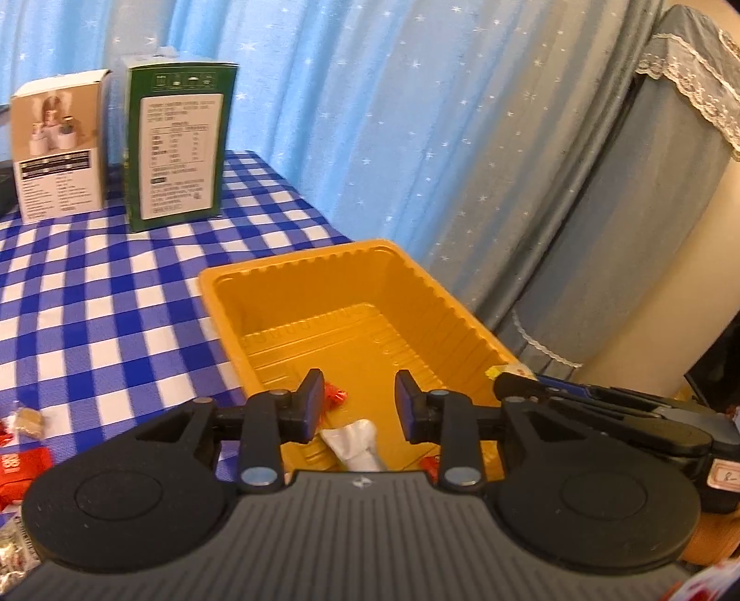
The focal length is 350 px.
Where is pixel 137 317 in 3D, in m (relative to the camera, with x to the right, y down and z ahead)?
(-0.210, 0.017, 0.266)

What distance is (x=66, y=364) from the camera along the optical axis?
0.20 metres

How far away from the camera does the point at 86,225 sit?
1.060ft

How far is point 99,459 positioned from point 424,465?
9.58 inches

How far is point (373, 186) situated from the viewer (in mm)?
826

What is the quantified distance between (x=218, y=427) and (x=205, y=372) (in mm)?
196

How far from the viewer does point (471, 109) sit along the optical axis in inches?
30.79

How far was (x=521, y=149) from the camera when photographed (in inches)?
35.97

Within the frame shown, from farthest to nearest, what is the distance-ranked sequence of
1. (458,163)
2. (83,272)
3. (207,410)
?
1. (458,163)
2. (83,272)
3. (207,410)

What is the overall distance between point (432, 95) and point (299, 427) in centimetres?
79.4

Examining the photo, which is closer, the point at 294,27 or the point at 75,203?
the point at 75,203

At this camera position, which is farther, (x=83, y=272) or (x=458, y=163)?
(x=458, y=163)

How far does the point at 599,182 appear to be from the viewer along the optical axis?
2.806 ft

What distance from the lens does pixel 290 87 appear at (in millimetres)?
623

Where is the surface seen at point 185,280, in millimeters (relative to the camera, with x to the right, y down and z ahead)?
(-186, -19, 318)

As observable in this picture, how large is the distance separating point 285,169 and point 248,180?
0.26 metres

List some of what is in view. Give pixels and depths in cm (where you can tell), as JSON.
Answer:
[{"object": "white box", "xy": [58, 147]}, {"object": "red candy", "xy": [336, 393], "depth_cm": 26.7}, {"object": "green box", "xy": [179, 142], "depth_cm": 31.4}, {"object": "biscuit", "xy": [31, 421]}, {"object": "orange plastic tray", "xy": [296, 266], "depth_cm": 30.2}, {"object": "white-wrapped candy", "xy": [357, 442], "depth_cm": 23.7}]

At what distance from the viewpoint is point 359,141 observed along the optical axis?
29.21 inches
